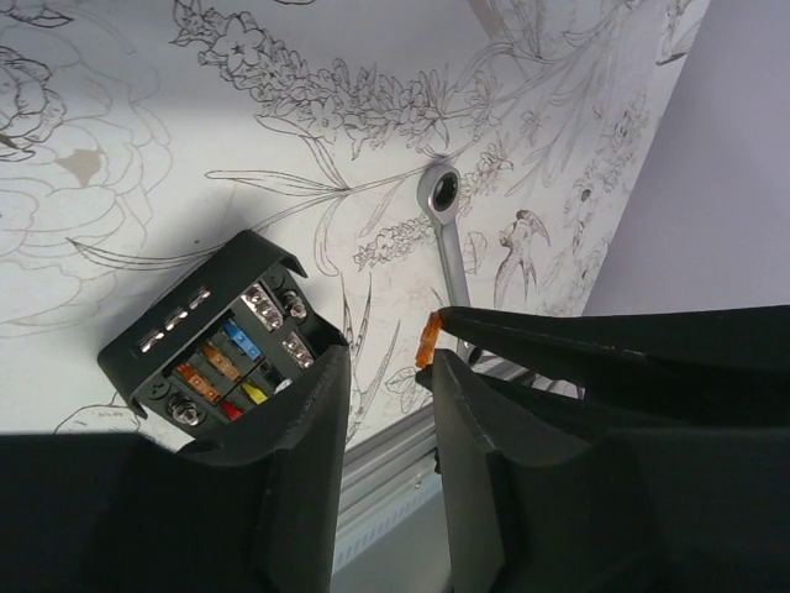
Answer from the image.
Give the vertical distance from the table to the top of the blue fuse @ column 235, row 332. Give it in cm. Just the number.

3.4

